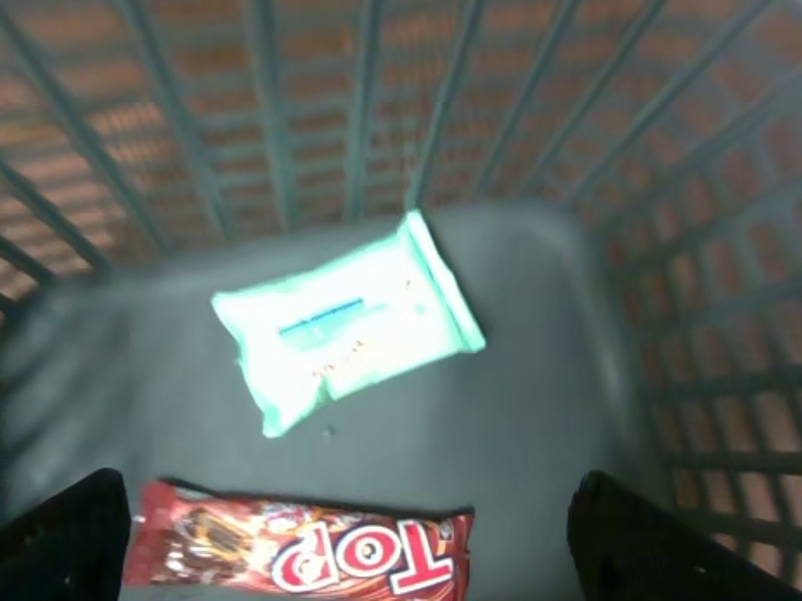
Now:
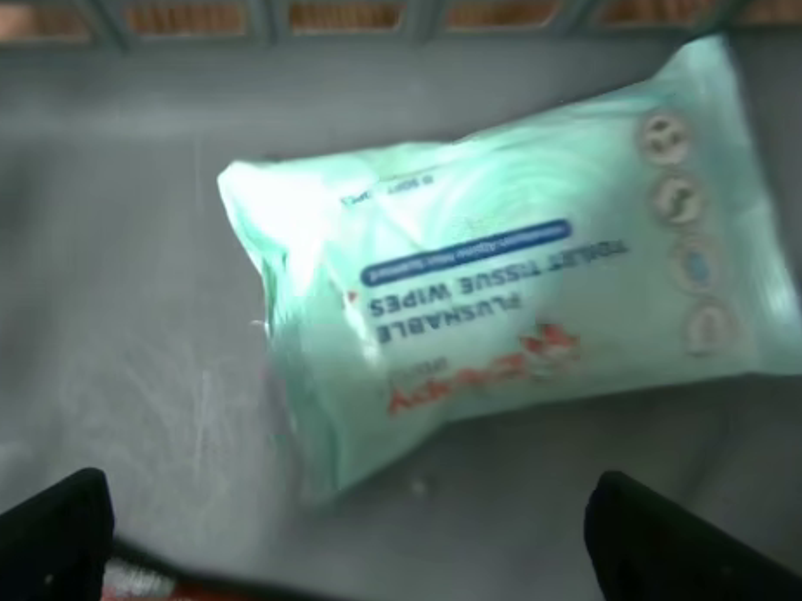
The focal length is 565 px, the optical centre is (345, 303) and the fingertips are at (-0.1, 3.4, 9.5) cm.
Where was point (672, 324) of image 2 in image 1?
[416, 334]
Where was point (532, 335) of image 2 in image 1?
[354, 347]
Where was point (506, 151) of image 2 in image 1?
[332, 271]
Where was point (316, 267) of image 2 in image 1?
[257, 331]
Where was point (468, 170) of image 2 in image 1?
[317, 281]
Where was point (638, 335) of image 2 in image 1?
[401, 341]
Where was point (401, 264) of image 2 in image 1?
[292, 324]
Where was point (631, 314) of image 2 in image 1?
[396, 332]
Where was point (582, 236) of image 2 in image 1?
[368, 302]
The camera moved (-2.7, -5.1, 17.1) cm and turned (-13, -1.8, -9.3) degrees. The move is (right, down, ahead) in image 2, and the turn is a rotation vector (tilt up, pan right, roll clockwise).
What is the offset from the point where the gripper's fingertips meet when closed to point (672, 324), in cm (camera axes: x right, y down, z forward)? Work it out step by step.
Match in image 1: (416, 334)
Lens distortion: small
Without the rotation = (416, 334) rotated by (13, 1.8, 9.3) degrees = (439, 218)
Disparity in x = 439 − 672 = -233 px
Pixels from centre = 439 − 345 = 94 px
Depth = (focal length × move right − pixels from centre × move ahead) / disparity = (565 × (-2.7) − 94 × 17.1) / (-233) = (-1525.5 − 1607.4) / (-233) = -3132.9 / (-233) = 13.4 cm
Right of the camera = (x − centre x) × depth / focal length = (672 − 345) × 13.4 / 565 = 7.8 cm
Down from the camera = (y − centre y) × depth / focal length = (324 − 303) × 13.4 / 565 = 0.5 cm
Offset = (right, down, depth) − fingertips = (7.8, 0.5, 13.4) − (-0.1, 3.4, 9.5) = (7.9, -2.9, 3.9) cm
Between the fingers? no
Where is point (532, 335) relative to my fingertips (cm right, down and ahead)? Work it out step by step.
Match in image 1: (354, 347)
Lens distortion: small
Without the rotation = (354, 347) rotated by (13, 1.8, 9.3) degrees = (375, 221)
Disparity in x = 375 − 532 = -157 px
Pixels from centre = 375 − 345 = 30 px
Depth = (focal length × move right − pixels from centre × move ahead) / disparity = (565 × (-2.7) − 30 × 17.1) / (-157) = (-1525.5 − 513) / (-157) = -2038.5 / (-157) = 13.0 cm
Right of the camera = (x − centre x) × depth / focal length = (532 − 345) × 13.0 / 565 = 4.3 cm
Down from the camera = (y − centre y) × depth / focal length = (335 − 303) × 13.0 / 565 = 0.7 cm
Offset = (right, down, depth) − fingertips = (4.3, 0.7, 13.0) − (-0.1, 3.4, 9.5) = (4.4, -2.7, 3.5) cm
Between the fingers? no
